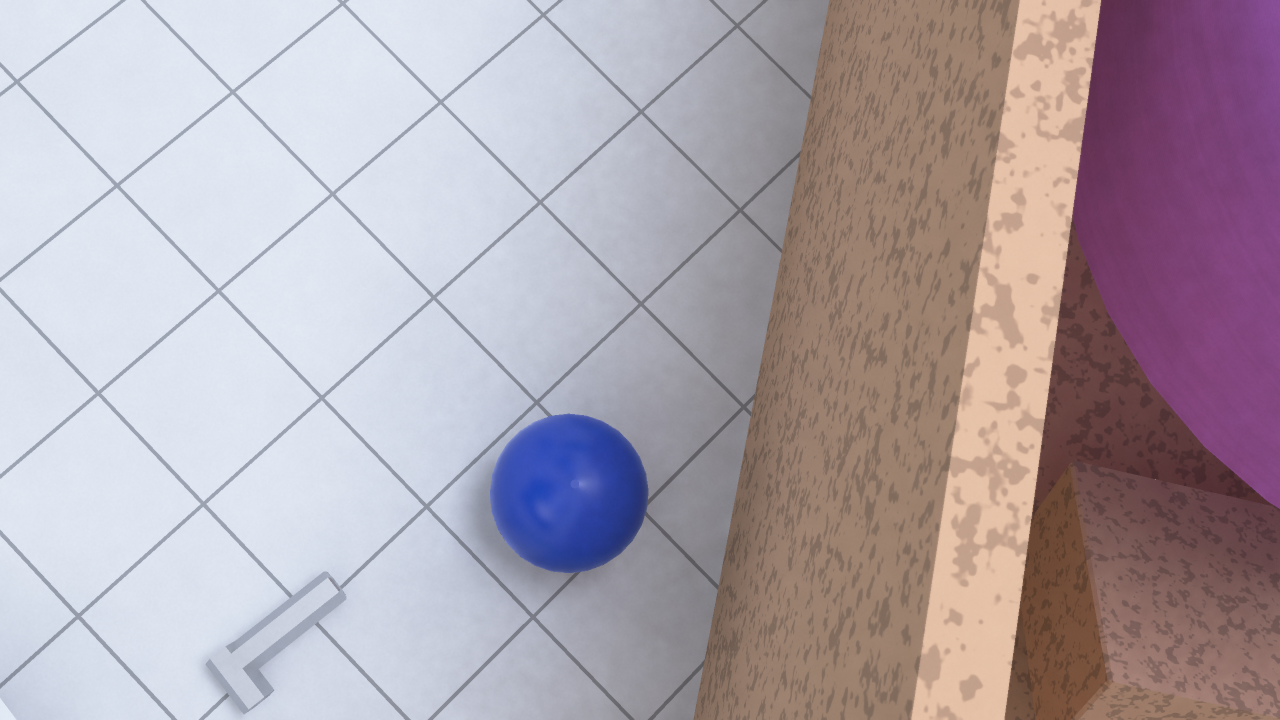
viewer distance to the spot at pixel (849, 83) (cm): 32.0
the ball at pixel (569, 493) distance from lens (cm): 30.3
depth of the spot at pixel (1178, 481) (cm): 36.1
